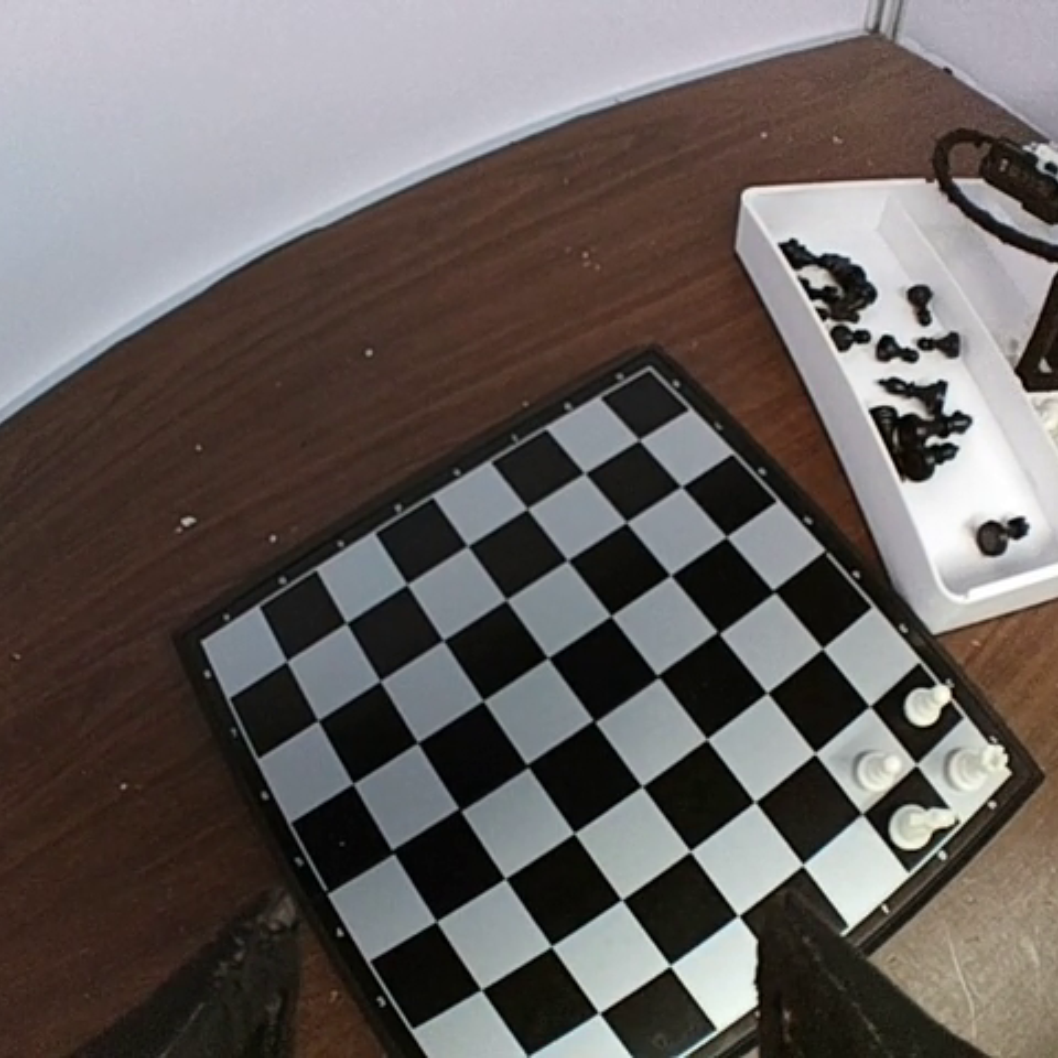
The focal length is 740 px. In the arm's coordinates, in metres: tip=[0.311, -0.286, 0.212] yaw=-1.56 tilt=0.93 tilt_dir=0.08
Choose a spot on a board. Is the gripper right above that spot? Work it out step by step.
Board: at (543, 717)
Where the gripper would land: (572, 929)
Gap right in the image ≈ -0.011 m
Gap up in the image ≈ 0.083 m
Image right, in the arm's axes = (cos(yaw), sin(yaw)) = (cos(-1.56), sin(-1.56)) = (0.011, -1.000)
Image up, in the arm's axes = (-sin(yaw), cos(yaw)) = (1.000, 0.011)
Move = gap right * image right + gap up * image up = -0.011 * (0.011, -1.000) + 0.083 * (1.000, 0.011) = (0.083, 0.012) m
Target = tip + move = (0.311, -0.286) + (0.083, 0.012) = (0.394, -0.274) m
Distance to move = sqrt(0.083^2 + 0.012^2) = 0.084 m
Lined up (within 0.02 m)? 0.084 >= 0.02, so no
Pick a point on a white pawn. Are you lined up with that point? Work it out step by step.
White pawn: at (915, 825)
Where the gripper would land: (572, 929)
Gap right in the image ≈ 0.126 m
Gap up in the image ≈ 0.028 m
Image right, in the arm's axes = (cos(yaw), sin(yaw)) = (cos(-1.56), sin(-1.56)) = (0.011, -1.000)
Image up, in the arm's axes = (-sin(yaw), cos(yaw)) = (1.000, 0.011)
Move = gap right * image right + gap up * image up = 0.126 * (0.011, -1.000) + 0.028 * (1.000, 0.011) = (0.029, -0.126) m
Target = tip + move = (0.311, -0.286) + (0.029, -0.126) = (0.340, -0.412) m
Distance to move = sqrt(0.029^2 + (-0.126)^2) = 0.129 m
Lined up (within 0.02 m)? 0.129 >= 0.02, so no
